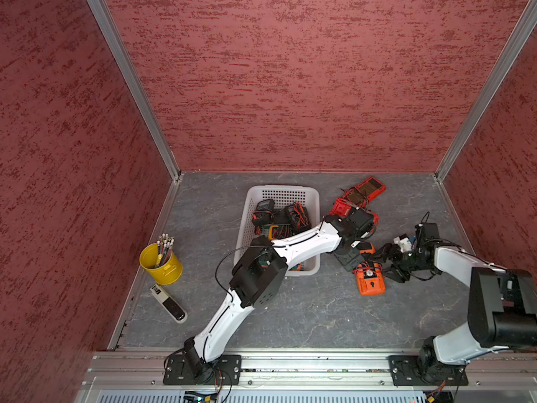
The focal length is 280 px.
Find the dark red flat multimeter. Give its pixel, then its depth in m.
(365, 191), 1.128 m
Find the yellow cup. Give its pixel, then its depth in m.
(168, 273), 0.858 m
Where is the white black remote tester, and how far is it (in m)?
(163, 299), 0.831 m
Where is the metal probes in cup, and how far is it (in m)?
(165, 242), 0.809 m
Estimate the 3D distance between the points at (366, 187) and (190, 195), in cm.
72.9
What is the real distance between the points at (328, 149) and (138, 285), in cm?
87.2
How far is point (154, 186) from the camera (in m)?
1.107
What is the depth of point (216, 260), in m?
0.967
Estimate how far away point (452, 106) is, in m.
1.020
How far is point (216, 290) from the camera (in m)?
0.900
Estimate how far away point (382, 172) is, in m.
1.268
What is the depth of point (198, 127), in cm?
109.0
